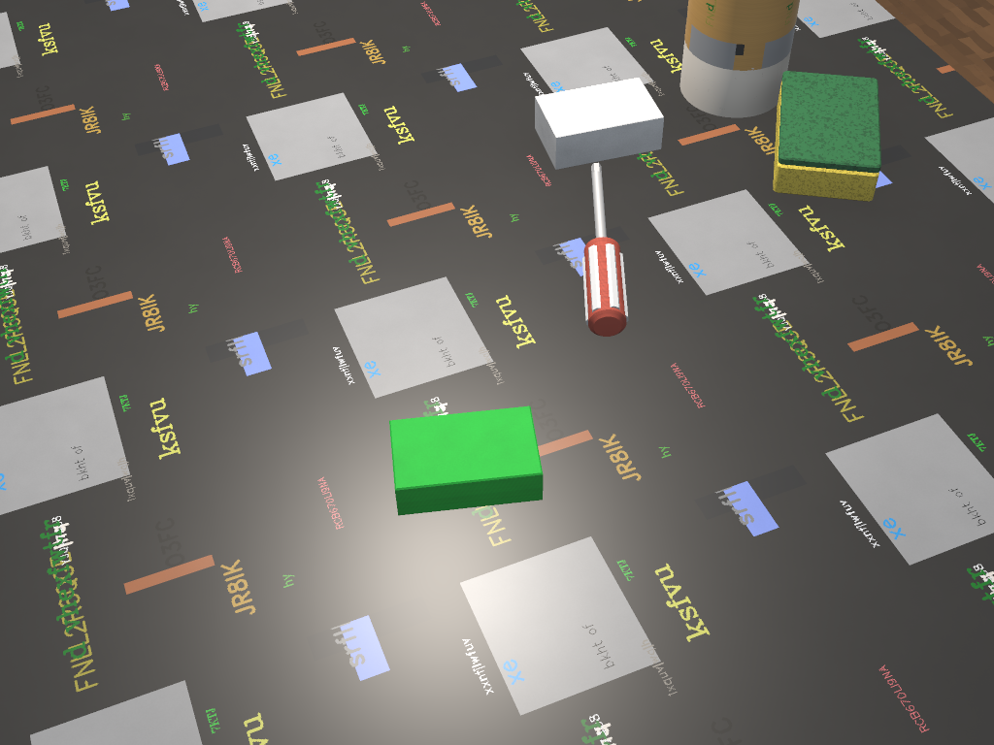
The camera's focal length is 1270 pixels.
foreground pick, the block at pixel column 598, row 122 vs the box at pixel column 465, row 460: the box
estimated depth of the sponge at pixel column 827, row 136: 84 cm
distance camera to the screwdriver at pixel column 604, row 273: 77 cm
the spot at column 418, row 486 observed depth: 66 cm
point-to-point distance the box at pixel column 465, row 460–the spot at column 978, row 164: 44 cm
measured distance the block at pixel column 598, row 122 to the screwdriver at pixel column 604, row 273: 15 cm
